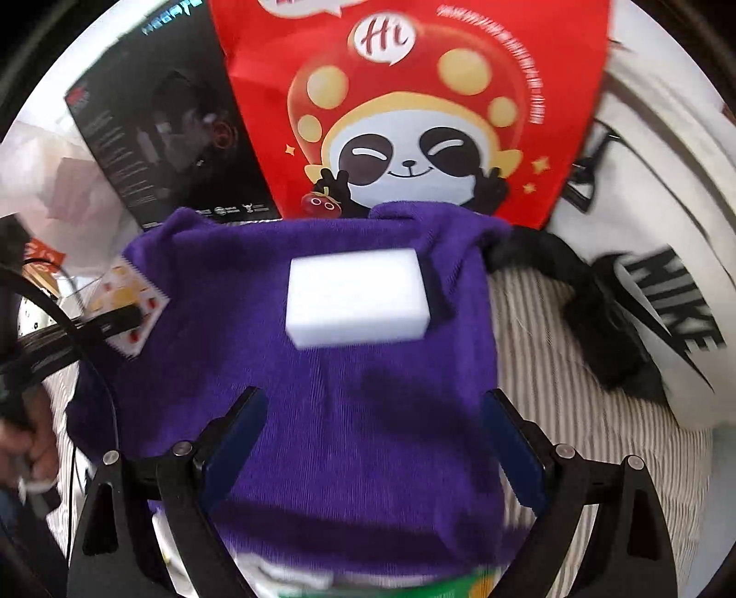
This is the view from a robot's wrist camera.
Before I do anything, I need to know how wide the white sponge block is. Use centimetres.
Answer: about 5.7 centimetres
What's the depth of the red panda paper bag in this frame, in centimetres?
Answer: about 13.1 centimetres
Can you tell how far the black strap is from the camera, in centimetres?
Answer: about 14.9 centimetres
The length of the white sponge block is what, in centimetres?
Answer: about 8.1 centimetres
How far do you reckon the red panda paper bag at [414, 106] is from the purple towel at [350, 382], in centimetres?
Answer: about 17.0 centimetres
